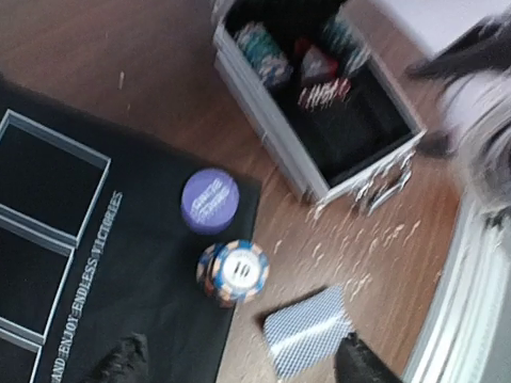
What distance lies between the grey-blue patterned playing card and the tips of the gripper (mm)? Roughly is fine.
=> 221 mm
